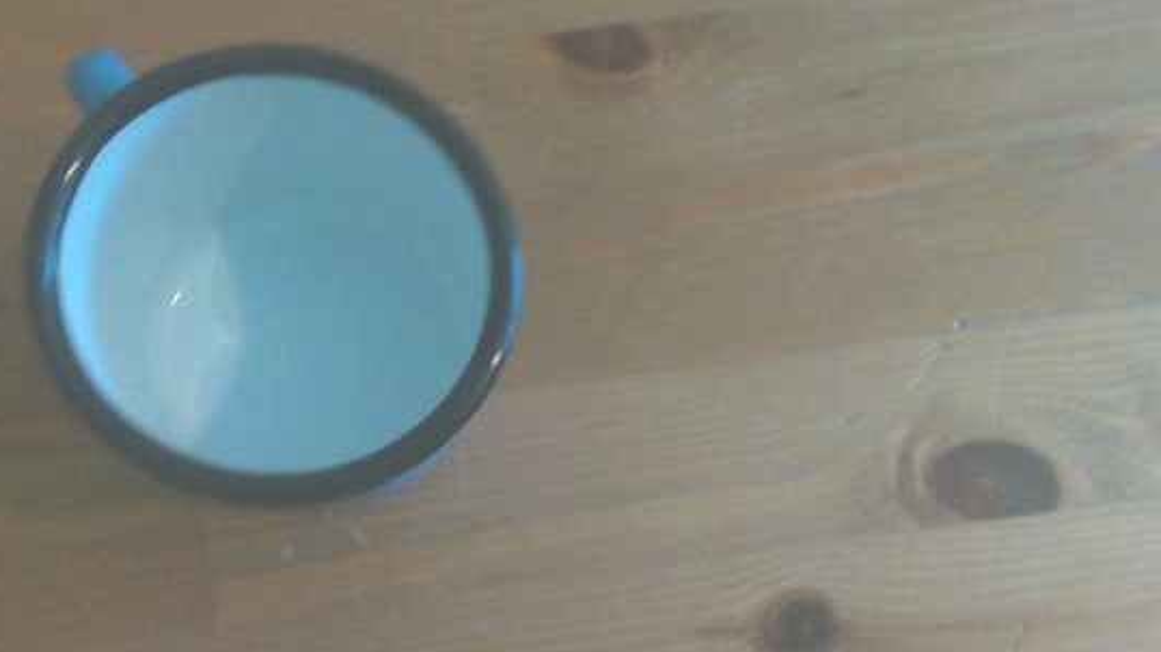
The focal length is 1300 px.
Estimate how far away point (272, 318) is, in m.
0.308
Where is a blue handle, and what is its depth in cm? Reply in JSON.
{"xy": [98, 72], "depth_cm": 29.3}
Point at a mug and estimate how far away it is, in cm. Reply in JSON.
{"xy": [277, 255], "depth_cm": 30.9}
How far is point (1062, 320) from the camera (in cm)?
32.3
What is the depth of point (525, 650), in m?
0.303
